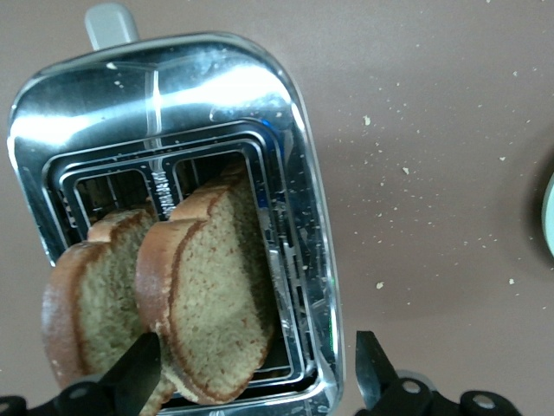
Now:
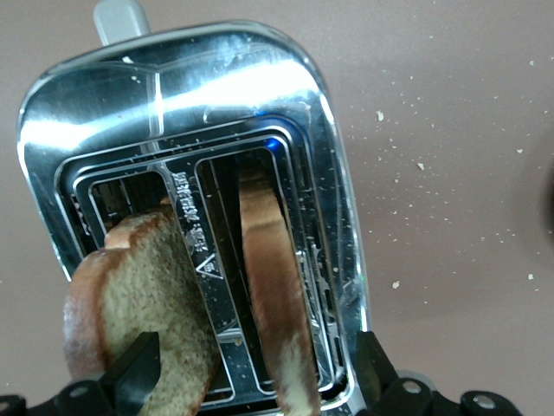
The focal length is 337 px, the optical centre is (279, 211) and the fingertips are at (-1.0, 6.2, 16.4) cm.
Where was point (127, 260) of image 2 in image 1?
[107, 253]
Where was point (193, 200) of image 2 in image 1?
[172, 198]
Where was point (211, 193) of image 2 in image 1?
[190, 192]
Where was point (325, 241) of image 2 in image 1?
[295, 240]
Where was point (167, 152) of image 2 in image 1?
[149, 152]
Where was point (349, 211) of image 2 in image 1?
[318, 212]
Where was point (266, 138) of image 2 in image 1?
[240, 142]
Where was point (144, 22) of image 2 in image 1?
[133, 28]
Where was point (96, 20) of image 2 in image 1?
[87, 25]
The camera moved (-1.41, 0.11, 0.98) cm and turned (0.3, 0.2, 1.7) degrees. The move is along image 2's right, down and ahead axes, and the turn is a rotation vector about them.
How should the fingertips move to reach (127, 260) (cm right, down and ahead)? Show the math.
In image 1: (107, 253)
Lens distortion: small
Without the rotation = (107, 253) rotated by (-0.3, -0.2, -1.7) degrees = (107, 260)
Parallax in x = 107 - 127 = -20 px
Pixels from centre = 107 - 279 = -172 px
Depth = (focal length * move right - pixels from centre * move ahead) / parallax = (337 * (-1.41) - (-172) * 0.98) / (-20) = (-475.17 - (-168.56)) / (-20) = -306.61 / (-20) = 15.3 cm
Right of the camera = (x - centre x) * depth / focal length = (127 - 279) * 15.3 / 337 = -6.9 cm
Down from the camera = (y - centre y) * depth / focal length = (260 - 211) * 15.3 / 337 = 2.2 cm
From the fingertips = (right, down, depth) - fingertips = (-6.9, 2.2, 15.3) - (-1.0, 6.2, 16.4) = (-5.9, -4.0, -1.1) cm
Between the fingers? no
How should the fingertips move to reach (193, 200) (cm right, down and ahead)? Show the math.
In image 1: (172, 198)
Lens distortion: small
Without the rotation = (172, 198) rotated by (-0.3, -0.2, -1.7) degrees = (170, 203)
Parallax in x = 170 - 193 = -23 px
Pixels from centre = 170 - 279 = -109 px
Depth = (focal length * move right - pixels from centre * move ahead) / parallax = (337 * (-1.41) - (-109) * 0.98) / (-23) = (-475.17 - (-106.82)) / (-23) = -368.35 / (-23) = 16.0 cm
Right of the camera = (x - centre x) * depth / focal length = (193 - 279) * 16.0 / 337 = -4.1 cm
Down from the camera = (y - centre y) * depth / focal length = (200 - 211) * 16.0 / 337 = -0.5 cm
From the fingertips = (right, down, depth) - fingertips = (-4.1, -0.5, 16.0) - (-1.0, 6.2, 16.4) = (-3.1, -6.7, -0.4) cm
Between the fingers? no
